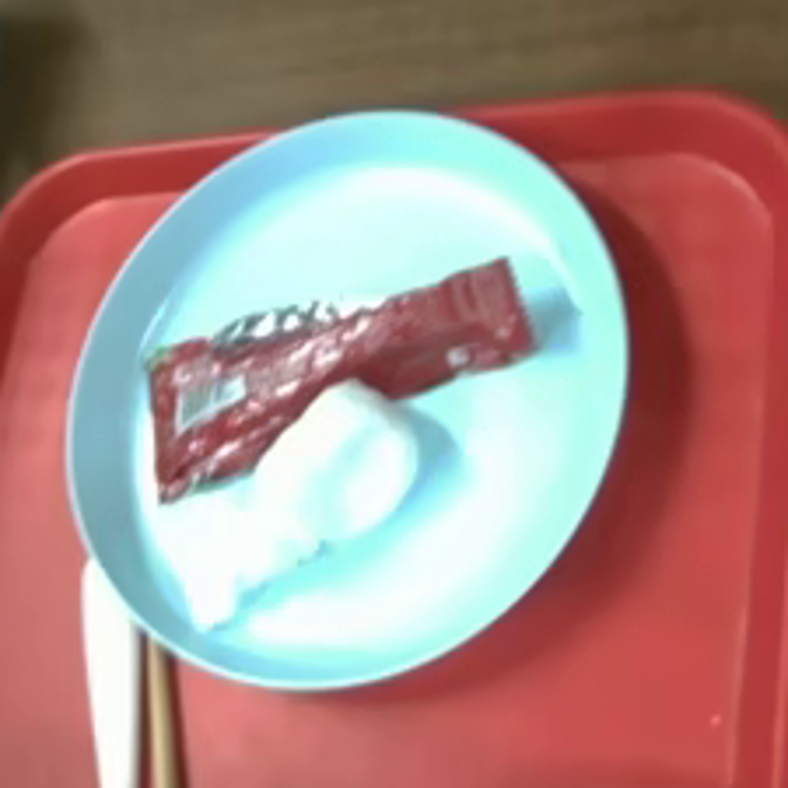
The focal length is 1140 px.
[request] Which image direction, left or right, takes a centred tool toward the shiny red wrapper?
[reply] Left.
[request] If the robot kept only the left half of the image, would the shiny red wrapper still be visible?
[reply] Yes.
